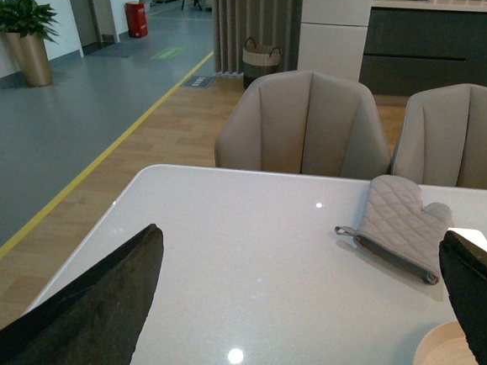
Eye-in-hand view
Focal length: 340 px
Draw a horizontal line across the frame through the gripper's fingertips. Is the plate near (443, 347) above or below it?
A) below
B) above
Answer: A
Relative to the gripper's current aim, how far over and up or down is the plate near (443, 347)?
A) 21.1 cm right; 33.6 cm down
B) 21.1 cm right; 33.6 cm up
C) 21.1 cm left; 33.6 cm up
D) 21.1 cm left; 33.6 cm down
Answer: A
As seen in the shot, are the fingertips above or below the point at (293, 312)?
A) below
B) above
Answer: B
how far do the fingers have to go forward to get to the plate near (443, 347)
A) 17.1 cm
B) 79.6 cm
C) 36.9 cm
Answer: A
